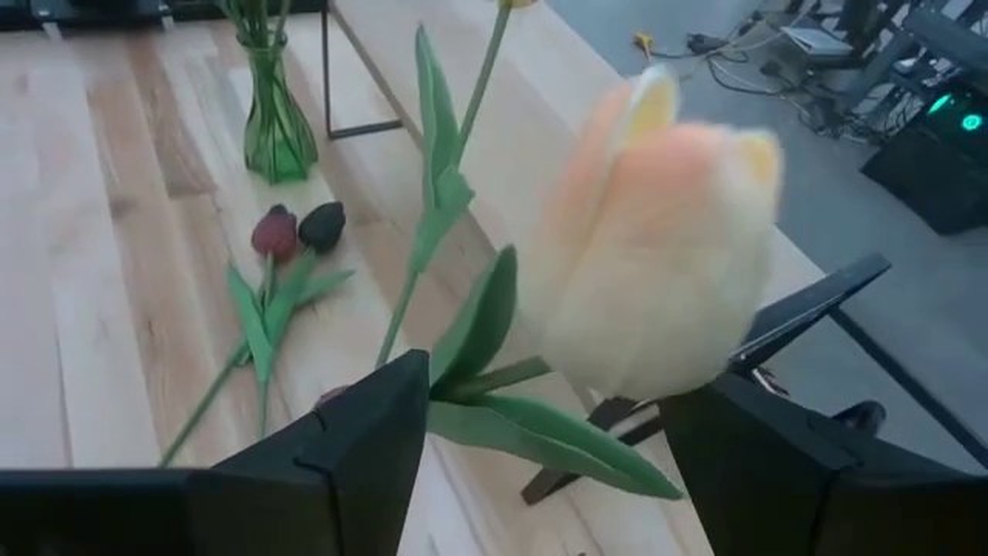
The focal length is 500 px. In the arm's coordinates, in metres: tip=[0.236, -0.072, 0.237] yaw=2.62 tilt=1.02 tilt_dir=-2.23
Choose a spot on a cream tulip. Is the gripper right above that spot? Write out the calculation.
Cream tulip: pixel (656, 249)
Spot straight below the gripper: (543, 364)
Gap right in the image ≈ 0.003 m
Gap up in the image ≈ -0.005 m (measured in the arm's xy plane; from this camera angle, the point appears above the landing spot)
Image right, in the arm's axes = (cos(yaw), sin(yaw)) = (cos(2.62), sin(2.62)) = (-0.867, 0.498)
Image up, in the arm's axes = (-sin(yaw), cos(yaw)) = (-0.498, -0.867)
Move = gap right * image right + gap up * image up = 0.003 * (-0.867, 0.498) + (-0.005) * (-0.498, -0.867) = (0.000, 0.006) m
Target = tip + move = (0.236, -0.072) + (0.000, 0.006) = (0.236, -0.066) m
Length of the move = sqrt(0.000^2 + 0.006^2) = 0.006 m
Lined up (within 0.02 m)? 0.006 < 0.02, so yes
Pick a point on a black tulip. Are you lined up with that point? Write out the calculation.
Black tulip: pixel (321, 226)
Spot straight below the gripper: (543, 364)
Gap right in the image ≈ -0.108 m
Gap up in the image ≈ 0.233 m
Image right, in the arm's axes = (cos(yaw), sin(yaw)) = (cos(2.62), sin(2.62)) = (-0.867, 0.498)
Image up, in the arm's axes = (-sin(yaw), cos(yaw)) = (-0.498, -0.867)
Move = gap right * image right + gap up * image up = -0.108 * (-0.867, 0.498) + 0.233 * (-0.498, -0.867) = (-0.022, -0.256) m
Target = tip + move = (0.236, -0.072) + (-0.022, -0.256) = (0.214, -0.328) m
Length of the move = sqrt((-0.022)^2 + (-0.256)^2) = 0.257 m
Lined up (within 0.02 m)? 0.257 >= 0.02, so no
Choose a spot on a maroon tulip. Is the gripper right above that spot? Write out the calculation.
Maroon tulip: pixel (275, 232)
Spot straight below the gripper: (543, 364)
Gap right in the image ≈ -0.140 m
Gap up in the image ≈ 0.220 m
Image right, in the arm's axes = (cos(yaw), sin(yaw)) = (cos(2.62), sin(2.62)) = (-0.867, 0.498)
Image up, in the arm's axes = (-sin(yaw), cos(yaw)) = (-0.498, -0.867)
Move = gap right * image right + gap up * image up = -0.140 * (-0.867, 0.498) + 0.220 * (-0.498, -0.867) = (0.012, -0.260) m
Target = tip + move = (0.236, -0.072) + (0.012, -0.260) = (0.248, -0.332) m
Length of the move = sqrt(0.012^2 + (-0.260)^2) = 0.260 m
Lined up (within 0.02 m)? 0.260 >= 0.02, so no
